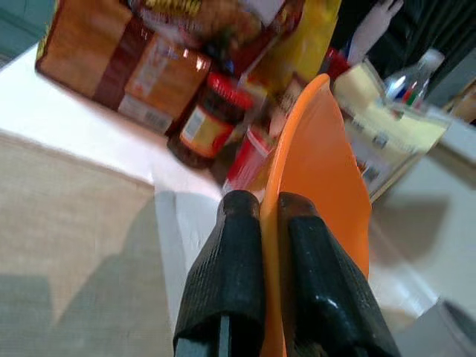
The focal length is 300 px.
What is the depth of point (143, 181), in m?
0.295
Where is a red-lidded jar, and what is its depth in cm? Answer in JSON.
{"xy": [222, 105], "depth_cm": 34.5}
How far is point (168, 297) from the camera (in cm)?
20.8
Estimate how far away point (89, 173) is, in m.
0.257
